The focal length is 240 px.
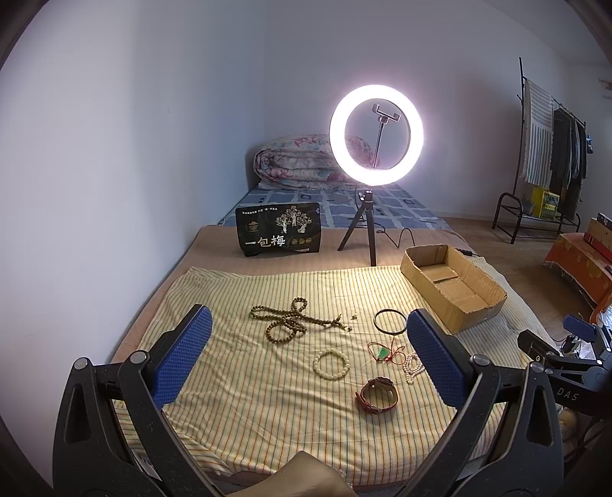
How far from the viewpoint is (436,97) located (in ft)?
4.775

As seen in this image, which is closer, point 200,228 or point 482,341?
point 482,341

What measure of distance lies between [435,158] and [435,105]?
0.463 metres

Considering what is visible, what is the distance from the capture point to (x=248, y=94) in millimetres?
1154

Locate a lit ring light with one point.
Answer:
(376, 135)

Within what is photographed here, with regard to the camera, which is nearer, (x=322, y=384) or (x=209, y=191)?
(x=322, y=384)

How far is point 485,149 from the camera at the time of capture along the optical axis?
1.591m

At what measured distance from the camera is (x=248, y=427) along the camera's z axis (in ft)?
0.787

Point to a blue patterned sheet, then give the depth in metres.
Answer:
[398, 207], 1.135 metres

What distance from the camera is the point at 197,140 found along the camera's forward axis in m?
0.677

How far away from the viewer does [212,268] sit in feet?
1.935

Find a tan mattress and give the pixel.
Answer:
(214, 249)

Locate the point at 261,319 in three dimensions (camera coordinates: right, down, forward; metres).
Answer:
(-0.087, 0.151, 0.436)

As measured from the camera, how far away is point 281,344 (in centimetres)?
38.2

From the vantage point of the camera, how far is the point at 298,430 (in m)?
0.241

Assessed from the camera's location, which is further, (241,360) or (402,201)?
(402,201)

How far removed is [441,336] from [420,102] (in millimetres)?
2022

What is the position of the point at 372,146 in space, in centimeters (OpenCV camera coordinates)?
(52.0, -74.5, 170.6)

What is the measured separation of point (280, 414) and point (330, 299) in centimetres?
27.4

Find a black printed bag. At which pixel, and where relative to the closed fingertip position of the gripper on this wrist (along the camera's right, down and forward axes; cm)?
[278, 229], offset (-7.5, -6.6, 50.5)

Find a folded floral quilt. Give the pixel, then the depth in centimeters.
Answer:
(298,163), 129.8 centimeters

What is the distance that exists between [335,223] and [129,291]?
74.4 cm
